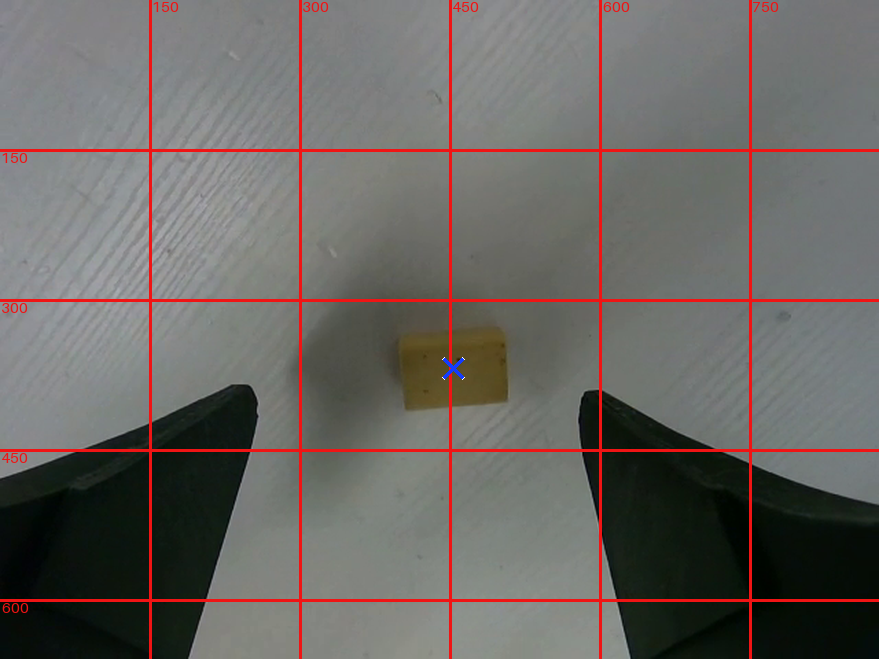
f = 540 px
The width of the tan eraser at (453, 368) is 2.3 cm.
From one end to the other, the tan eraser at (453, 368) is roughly 3.2 cm.
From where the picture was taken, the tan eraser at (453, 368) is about 16.0 cm away.
